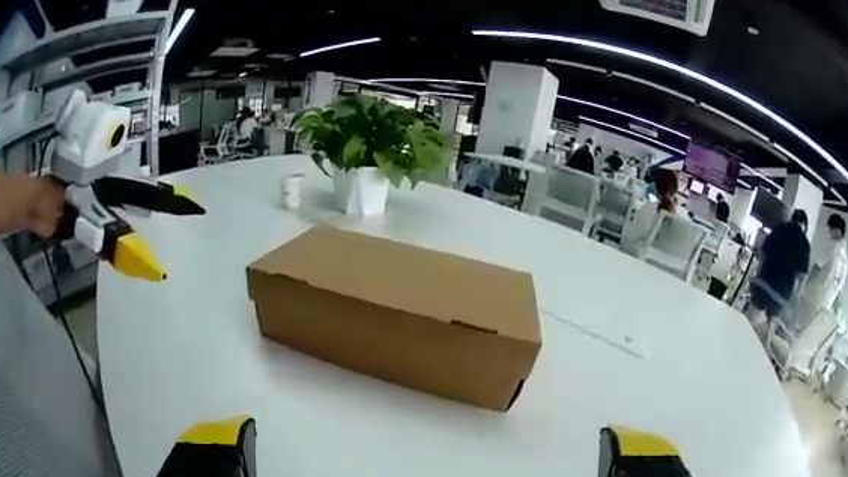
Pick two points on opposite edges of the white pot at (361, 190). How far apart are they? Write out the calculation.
Physical size ≈ 13.6 cm
Edges: (333, 193), (386, 190)
Size in the image = √((386 − 333)² + (193 − 190)²) = 53 px
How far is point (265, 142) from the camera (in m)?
4.749
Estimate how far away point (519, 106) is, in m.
4.887
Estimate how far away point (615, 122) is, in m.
5.208
